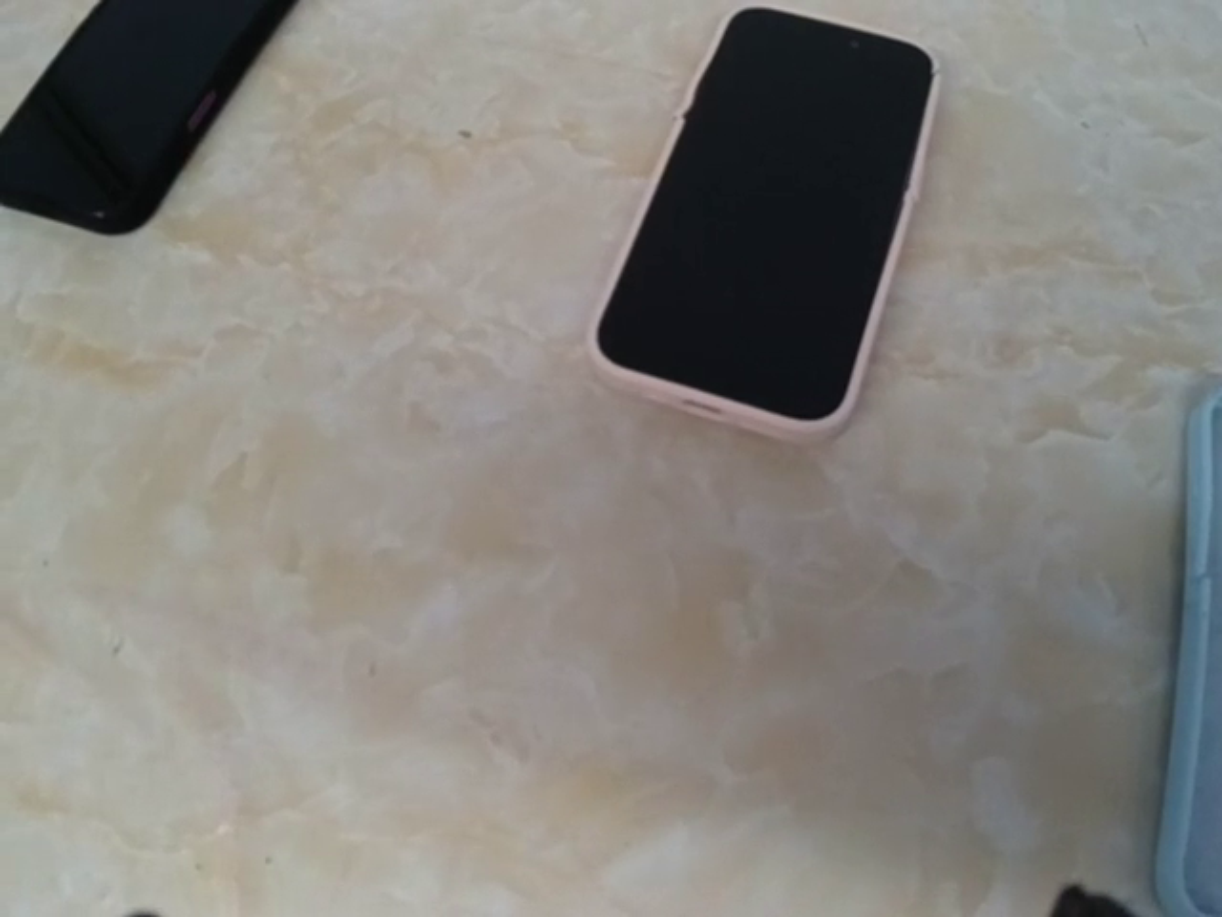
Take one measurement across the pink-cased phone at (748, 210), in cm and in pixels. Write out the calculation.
Physical span ≈ 7.5 cm
Opposite edges: (652, 182), (897, 255)
Span in the image = √((897 − 652)² + (255 − 182)²) = 256 px
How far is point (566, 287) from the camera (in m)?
0.284
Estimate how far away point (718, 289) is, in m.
0.267
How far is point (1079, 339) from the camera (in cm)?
27.2
